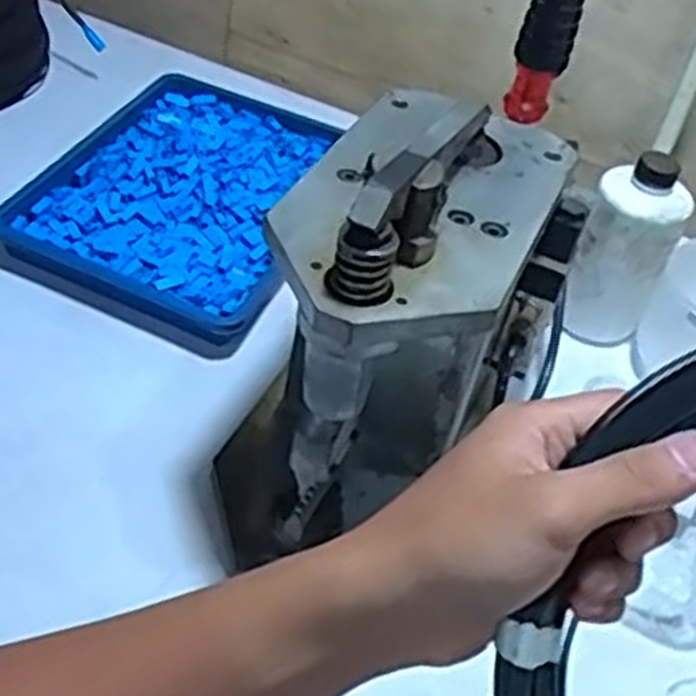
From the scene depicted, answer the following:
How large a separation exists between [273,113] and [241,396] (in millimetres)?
366

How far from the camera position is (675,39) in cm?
95.4

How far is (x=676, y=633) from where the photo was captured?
63.1 cm

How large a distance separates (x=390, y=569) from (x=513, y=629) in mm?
57

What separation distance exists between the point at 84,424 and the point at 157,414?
53 millimetres

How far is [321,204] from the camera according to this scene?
1.716 ft

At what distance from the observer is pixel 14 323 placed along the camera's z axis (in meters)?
0.730

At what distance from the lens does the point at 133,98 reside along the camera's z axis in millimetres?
899

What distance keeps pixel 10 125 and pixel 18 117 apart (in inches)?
0.56

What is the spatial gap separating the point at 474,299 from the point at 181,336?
31.3 cm

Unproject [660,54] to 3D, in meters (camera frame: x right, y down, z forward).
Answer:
(0.315, -0.300, 0.967)

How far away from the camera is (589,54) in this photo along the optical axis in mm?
987

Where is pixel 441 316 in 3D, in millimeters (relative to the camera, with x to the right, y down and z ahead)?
(45, -17, 477)

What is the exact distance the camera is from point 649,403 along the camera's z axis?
336mm

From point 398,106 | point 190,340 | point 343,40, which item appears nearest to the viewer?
point 398,106

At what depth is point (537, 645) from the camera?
36.3 centimetres

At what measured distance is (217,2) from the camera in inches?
44.75

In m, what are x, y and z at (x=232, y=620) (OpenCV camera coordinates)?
(-0.044, 0.100, 0.353)

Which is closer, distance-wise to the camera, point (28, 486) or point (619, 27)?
point (28, 486)

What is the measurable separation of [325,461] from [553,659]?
0.648ft

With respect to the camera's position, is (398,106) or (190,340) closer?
(398,106)

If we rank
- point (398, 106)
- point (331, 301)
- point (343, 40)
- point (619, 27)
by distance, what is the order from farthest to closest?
1. point (343, 40)
2. point (619, 27)
3. point (398, 106)
4. point (331, 301)

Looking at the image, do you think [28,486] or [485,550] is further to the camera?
[28,486]
